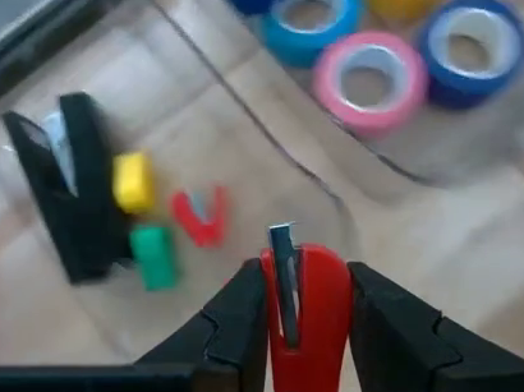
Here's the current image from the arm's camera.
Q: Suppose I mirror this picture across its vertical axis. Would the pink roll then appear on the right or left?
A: Left
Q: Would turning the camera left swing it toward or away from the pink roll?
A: Away from
